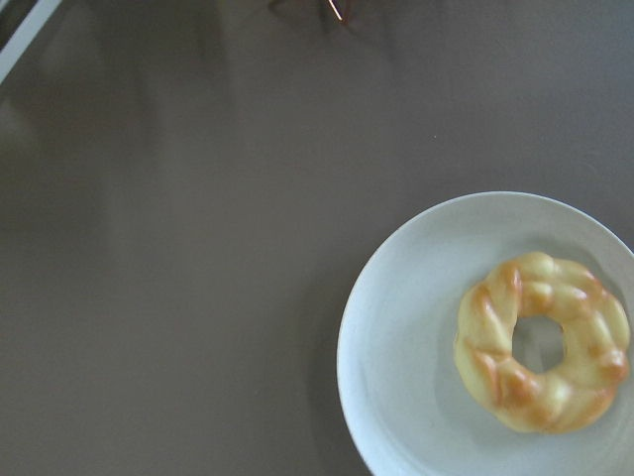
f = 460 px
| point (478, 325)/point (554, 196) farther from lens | point (554, 196) |
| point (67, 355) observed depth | 13.1 inches |
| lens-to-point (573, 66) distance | 13.6 inches |
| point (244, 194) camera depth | 13.4 inches |
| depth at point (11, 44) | 13.6 inches |
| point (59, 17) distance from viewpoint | 14.1 inches |
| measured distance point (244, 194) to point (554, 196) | 8.8 inches |
